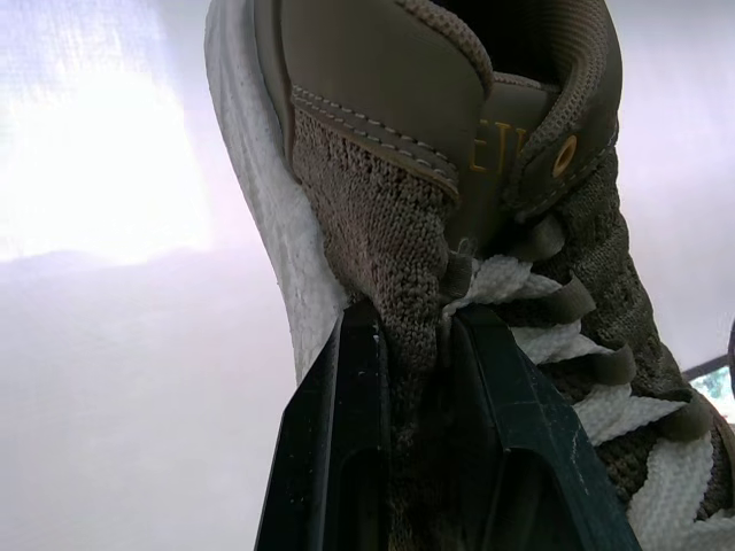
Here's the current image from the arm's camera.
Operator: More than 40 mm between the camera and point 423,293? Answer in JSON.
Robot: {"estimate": true}
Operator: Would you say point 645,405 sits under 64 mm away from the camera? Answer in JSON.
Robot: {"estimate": false}
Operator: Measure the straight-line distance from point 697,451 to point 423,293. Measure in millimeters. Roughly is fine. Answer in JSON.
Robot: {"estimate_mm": 68}
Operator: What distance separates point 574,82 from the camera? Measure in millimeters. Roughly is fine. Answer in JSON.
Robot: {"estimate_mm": 83}
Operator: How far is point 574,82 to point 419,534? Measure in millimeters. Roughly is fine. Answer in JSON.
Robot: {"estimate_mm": 87}
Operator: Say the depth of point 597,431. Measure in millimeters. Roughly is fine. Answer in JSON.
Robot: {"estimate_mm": 87}
